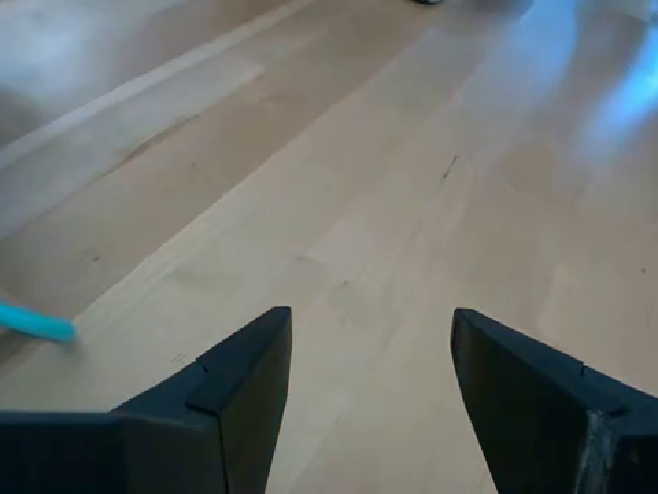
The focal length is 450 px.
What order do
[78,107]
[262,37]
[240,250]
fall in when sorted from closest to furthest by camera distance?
[240,250]
[78,107]
[262,37]

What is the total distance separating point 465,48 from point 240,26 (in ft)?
0.54

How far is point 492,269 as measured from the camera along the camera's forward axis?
0.20 meters

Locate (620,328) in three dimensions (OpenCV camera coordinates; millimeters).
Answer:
(126, 35, 194)

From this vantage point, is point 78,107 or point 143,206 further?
point 78,107

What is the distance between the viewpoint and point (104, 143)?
0.21 metres

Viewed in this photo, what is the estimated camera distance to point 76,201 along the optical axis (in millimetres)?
190

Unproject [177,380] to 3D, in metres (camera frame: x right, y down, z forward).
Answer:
(-0.024, 0.021, 0.068)

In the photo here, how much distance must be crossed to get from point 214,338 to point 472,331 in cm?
10.3

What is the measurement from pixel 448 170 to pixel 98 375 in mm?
190

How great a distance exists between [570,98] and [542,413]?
304mm

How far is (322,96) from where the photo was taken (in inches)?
10.42

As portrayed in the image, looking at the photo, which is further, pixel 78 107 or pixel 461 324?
pixel 78 107

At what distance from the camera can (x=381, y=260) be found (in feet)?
0.65

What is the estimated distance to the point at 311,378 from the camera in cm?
15.9

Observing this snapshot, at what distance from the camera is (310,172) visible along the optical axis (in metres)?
0.22

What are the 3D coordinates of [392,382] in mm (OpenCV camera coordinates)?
(23, 50, 163)

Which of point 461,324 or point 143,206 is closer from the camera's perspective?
point 461,324

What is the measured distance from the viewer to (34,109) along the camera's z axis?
220 mm

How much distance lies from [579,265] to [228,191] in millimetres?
170

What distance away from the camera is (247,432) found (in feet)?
0.23

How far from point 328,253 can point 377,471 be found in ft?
0.29

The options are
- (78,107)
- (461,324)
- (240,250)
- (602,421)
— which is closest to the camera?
(602,421)
